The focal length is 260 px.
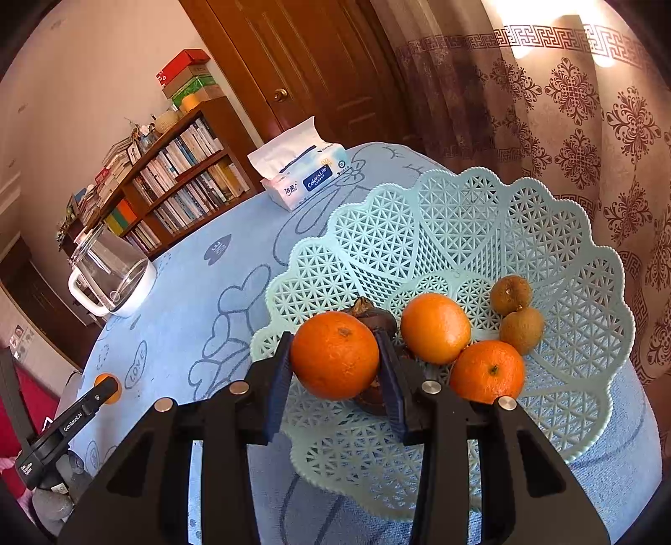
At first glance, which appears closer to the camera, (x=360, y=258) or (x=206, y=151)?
(x=360, y=258)

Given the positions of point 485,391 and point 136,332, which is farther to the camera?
point 136,332

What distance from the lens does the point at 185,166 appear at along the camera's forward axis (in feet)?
3.715

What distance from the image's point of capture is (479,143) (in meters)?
0.691

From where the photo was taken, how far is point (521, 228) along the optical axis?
0.465ft

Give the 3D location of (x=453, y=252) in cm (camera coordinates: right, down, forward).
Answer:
(9.4, -1.7, 18.4)

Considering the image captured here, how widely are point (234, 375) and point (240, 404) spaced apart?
0.152 m

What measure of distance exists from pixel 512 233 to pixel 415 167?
0.656 feet

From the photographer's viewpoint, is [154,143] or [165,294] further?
[154,143]

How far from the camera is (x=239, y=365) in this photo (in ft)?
0.684

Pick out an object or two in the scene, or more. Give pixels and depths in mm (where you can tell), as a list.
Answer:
- curtain (545, 105)
- mint lattice basket (461, 227): 180 mm

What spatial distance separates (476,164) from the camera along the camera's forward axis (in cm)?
74.5

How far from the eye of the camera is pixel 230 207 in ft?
4.130

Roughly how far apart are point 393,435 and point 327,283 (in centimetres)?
11.7

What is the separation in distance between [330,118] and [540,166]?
0.998 m

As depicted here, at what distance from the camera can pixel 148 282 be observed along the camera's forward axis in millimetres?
441

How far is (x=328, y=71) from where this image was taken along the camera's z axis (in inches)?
36.65

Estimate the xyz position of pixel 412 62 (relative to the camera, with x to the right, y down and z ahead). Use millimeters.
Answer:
(274, -731, 632)
